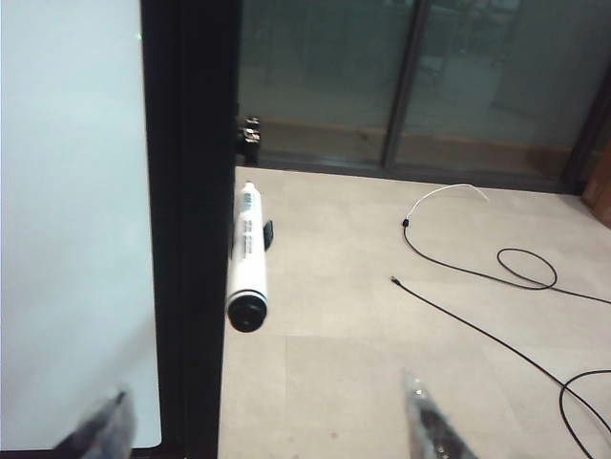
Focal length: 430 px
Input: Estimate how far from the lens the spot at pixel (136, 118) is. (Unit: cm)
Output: It's about 18.1 centimetres away.
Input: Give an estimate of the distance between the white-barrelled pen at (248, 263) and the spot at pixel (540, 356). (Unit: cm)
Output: Best guess: 150.8 centimetres.
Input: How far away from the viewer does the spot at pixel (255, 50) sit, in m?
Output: The spot at pixel (255, 50) sits about 2.039 metres away.
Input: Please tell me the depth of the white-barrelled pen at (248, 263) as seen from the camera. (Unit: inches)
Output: Close to 7.3 inches.
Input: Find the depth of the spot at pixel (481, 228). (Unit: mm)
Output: Approximately 2151 millimetres.
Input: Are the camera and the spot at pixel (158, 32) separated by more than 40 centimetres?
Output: no
